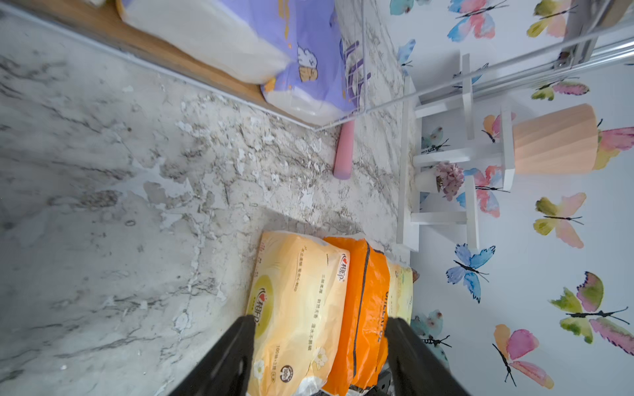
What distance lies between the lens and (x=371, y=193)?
44.2cm

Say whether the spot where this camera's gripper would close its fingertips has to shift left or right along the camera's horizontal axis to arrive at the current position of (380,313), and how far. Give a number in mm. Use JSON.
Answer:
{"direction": "right", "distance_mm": 72}

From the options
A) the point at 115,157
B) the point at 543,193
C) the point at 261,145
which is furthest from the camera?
the point at 543,193

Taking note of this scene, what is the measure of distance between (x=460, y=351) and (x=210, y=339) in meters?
0.632

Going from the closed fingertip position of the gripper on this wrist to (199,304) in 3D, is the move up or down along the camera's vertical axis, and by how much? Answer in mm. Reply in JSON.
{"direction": "down", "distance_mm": 24}

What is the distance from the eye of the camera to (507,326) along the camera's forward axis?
20.49 inches

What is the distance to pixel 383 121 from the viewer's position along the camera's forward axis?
1.679ft

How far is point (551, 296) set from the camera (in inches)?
19.37

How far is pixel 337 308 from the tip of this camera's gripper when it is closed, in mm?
149

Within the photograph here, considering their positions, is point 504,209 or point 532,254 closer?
point 532,254

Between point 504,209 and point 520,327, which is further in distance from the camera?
point 504,209

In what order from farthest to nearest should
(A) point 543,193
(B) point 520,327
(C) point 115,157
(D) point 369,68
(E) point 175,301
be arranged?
(A) point 543,193
(B) point 520,327
(D) point 369,68
(E) point 175,301
(C) point 115,157

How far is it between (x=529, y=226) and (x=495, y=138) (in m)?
0.247

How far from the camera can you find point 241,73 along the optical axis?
0.589 feet

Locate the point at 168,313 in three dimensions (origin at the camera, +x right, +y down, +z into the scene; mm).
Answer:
(-107, 74, 157)

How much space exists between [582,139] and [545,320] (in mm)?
362

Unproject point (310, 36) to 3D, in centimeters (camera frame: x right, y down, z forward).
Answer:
(-0.8, -14.1, 20.2)

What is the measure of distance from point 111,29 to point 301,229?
8.51 inches

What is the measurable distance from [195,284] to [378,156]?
41.0 cm

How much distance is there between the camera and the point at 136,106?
14.6cm

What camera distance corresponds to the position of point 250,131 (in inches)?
8.56

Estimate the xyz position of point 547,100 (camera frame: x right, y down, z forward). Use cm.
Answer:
(61.6, -25.7, 60.0)

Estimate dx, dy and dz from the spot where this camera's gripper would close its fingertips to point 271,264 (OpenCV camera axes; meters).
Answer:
(-0.042, 0.001, 0.100)

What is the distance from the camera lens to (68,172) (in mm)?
121

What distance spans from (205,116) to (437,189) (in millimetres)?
602

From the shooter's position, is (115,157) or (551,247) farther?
(551,247)

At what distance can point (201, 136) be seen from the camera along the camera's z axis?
18.0cm
